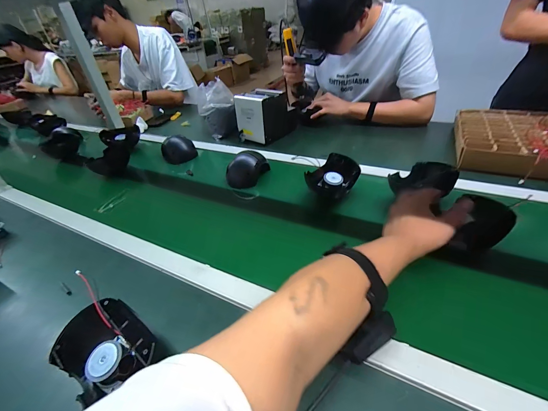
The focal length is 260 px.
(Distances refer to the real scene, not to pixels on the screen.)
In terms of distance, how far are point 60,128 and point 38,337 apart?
89.5 cm

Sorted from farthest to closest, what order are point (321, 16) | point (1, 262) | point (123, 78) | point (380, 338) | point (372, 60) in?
point (123, 78), point (372, 60), point (321, 16), point (1, 262), point (380, 338)

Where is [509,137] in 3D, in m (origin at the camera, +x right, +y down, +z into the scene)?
(0.592, -0.170, 0.655)

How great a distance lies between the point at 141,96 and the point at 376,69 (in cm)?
105.3

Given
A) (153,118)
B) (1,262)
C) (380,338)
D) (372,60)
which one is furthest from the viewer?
(153,118)

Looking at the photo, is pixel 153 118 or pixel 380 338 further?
pixel 153 118

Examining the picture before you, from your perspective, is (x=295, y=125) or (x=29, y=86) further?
(x=29, y=86)

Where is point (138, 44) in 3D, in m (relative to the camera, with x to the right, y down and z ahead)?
(-0.648, -0.773, 1.248)

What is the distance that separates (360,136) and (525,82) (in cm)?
48.6

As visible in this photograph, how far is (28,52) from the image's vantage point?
5.281 ft

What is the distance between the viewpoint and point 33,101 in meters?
1.61

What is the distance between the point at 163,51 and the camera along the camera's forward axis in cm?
121.6

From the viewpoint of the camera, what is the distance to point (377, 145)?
0.96 m

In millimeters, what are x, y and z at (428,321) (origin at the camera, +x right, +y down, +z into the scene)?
(558, 421, 944)

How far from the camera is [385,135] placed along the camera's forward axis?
0.98 m

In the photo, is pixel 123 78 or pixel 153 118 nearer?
pixel 153 118

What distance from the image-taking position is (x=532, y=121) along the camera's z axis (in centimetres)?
71.1

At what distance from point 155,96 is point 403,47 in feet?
3.47

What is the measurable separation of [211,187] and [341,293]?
761 millimetres

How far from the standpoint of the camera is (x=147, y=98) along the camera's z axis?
120.8 centimetres

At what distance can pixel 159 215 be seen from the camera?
814 millimetres

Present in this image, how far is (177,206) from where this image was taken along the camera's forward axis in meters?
0.85

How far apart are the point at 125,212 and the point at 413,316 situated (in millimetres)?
1056
